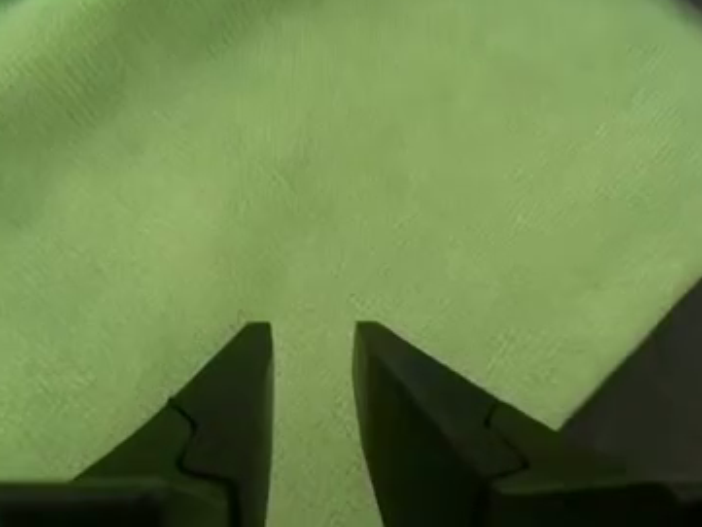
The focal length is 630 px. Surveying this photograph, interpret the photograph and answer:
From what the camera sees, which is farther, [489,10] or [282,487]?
[489,10]

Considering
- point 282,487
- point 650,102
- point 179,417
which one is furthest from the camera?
point 650,102

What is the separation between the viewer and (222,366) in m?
0.085

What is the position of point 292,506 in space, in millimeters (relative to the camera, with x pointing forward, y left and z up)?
(139, 13, -53)

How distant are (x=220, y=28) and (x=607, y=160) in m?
0.106

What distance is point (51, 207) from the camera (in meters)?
0.146

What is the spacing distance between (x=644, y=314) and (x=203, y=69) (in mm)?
125

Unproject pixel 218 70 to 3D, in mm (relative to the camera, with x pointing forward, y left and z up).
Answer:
(160, 35, 50)

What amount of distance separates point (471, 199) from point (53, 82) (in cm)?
10.9

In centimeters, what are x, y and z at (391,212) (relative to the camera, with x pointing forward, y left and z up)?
(16.1, -1.0, 1.3)

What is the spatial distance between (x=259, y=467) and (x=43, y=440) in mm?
81

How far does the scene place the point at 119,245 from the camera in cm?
14.7

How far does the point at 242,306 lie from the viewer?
0.149m

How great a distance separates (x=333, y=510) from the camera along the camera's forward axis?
0.140 meters

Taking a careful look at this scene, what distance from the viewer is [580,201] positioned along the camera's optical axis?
16.8 centimetres

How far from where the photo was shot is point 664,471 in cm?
15.4

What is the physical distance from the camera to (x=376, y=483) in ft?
0.313

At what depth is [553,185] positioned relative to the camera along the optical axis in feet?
0.554

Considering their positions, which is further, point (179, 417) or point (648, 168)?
point (648, 168)

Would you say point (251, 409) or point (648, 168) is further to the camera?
point (648, 168)

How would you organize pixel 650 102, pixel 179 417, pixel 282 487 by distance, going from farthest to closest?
pixel 650 102 > pixel 282 487 > pixel 179 417

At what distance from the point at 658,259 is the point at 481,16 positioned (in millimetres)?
79

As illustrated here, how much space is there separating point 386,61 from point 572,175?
57 mm
